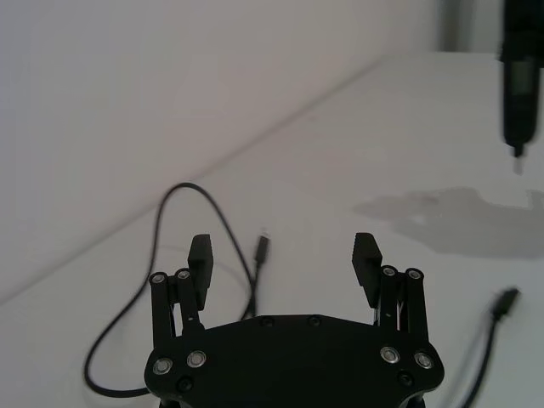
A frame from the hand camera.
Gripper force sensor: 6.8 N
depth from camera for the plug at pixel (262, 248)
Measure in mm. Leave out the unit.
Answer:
348
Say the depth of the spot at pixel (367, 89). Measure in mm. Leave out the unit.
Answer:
721
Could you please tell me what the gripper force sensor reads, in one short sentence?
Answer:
The gripper force sensor reads 6.8 N.
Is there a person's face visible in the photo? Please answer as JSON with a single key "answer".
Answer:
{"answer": "no"}
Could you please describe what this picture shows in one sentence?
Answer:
A black two-fingered gripper is held open above a pale surface with black cables lying on it, and another dark tool-like object hangs at the upper right.
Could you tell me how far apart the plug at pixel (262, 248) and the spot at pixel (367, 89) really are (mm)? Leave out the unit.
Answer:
523
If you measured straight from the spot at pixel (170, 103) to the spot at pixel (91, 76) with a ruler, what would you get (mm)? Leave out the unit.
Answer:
97
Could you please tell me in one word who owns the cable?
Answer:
Unknown
